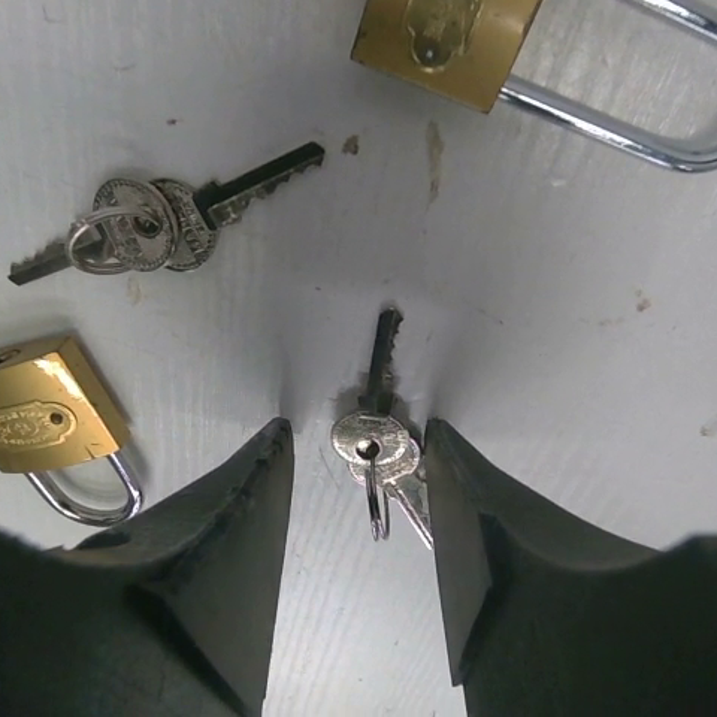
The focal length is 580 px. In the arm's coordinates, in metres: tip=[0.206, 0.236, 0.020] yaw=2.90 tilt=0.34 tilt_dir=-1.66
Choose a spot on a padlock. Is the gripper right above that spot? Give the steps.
Padlock: at (32, 402)
Where the gripper would land: (359, 431)
Offset right in the image ≈ -0.078 m
Offset up in the image ≈ 0.013 m
Image right, in the arm's axes = (cos(yaw), sin(yaw)) = (cos(2.90), sin(2.90)) = (-0.971, 0.239)
Image up, in the arm's axes = (-sin(yaw), cos(yaw)) = (-0.239, -0.971)
Move = offset right × image right + offset up × image up = -0.078 × (-0.971, 0.239) + 0.013 × (-0.239, -0.971) = (0.073, -0.031) m
Target = tip + move = (0.206, 0.236) + (0.073, -0.031) = (0.279, 0.205) m
Length of the move = √(0.073² + (-0.031)²) = 0.079 m
Lined up (within 0.02 m)? 0.079 ≥ 0.02, so no
